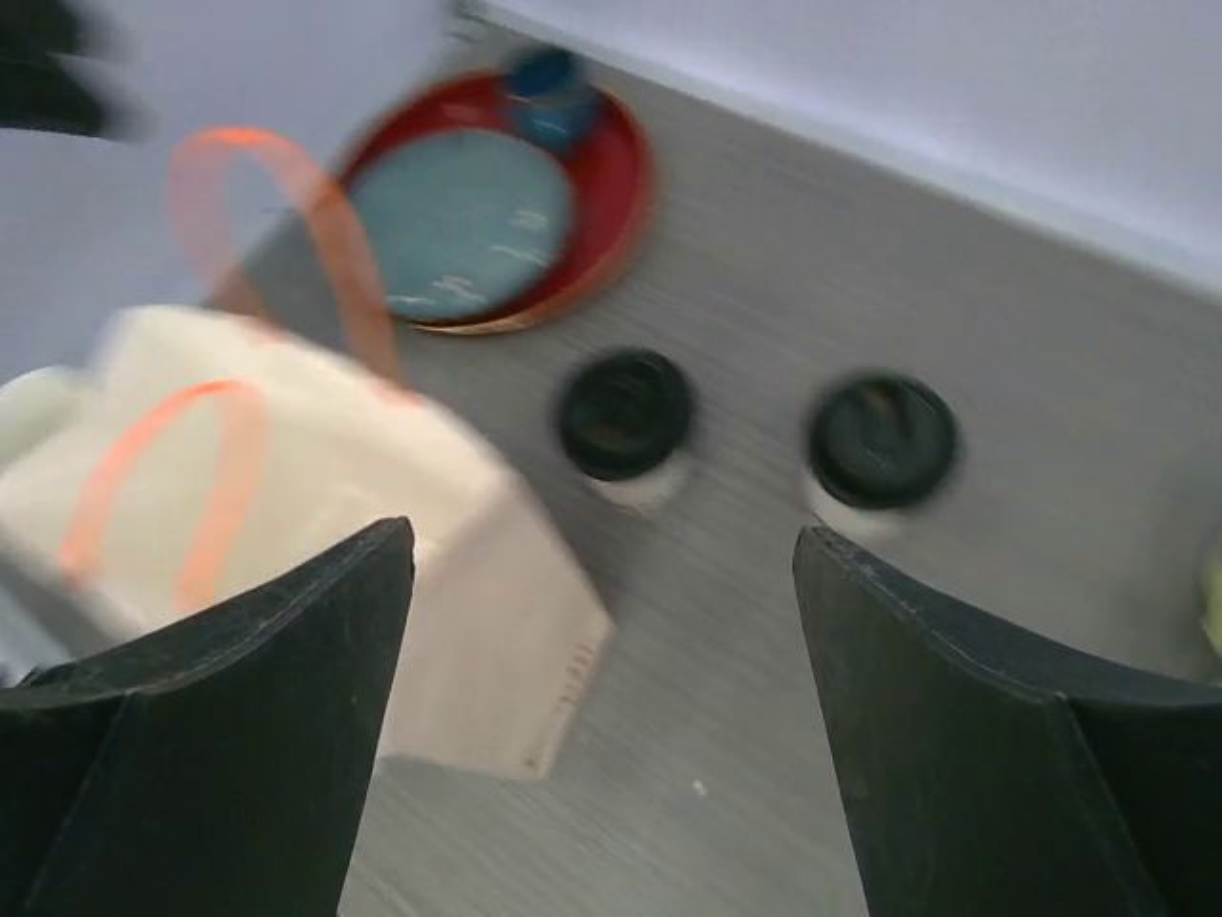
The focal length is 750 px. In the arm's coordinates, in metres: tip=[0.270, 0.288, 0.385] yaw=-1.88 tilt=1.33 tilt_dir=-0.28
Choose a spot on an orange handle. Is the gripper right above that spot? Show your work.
Orange handle: pixel (243, 444)
Going straight down, the gripper lands at: (690, 737)
Offset right in the picture ≈ -0.156 m
Offset up in the picture ≈ 0.082 m
Picture right, in the arm's axes = (cos(yaw), sin(yaw)) = (cos(-1.88), sin(-1.88)) = (-0.304, -0.953)
Picture up, in the arm's axes = (-sin(yaw), cos(yaw)) = (0.953, -0.304)
Move = offset right * picture right + offset up * picture up = -0.156 * (-0.304, -0.953) + 0.082 * (0.953, -0.304) = (0.126, 0.124) m
Goal = tip + move = (0.270, 0.288) + (0.126, 0.124) = (0.396, 0.412) m
Distance to move = sqrt(0.126^2 + 0.124^2) = 0.177 m
Lined up (within 0.02 m)? 0.177 >= 0.02, so no
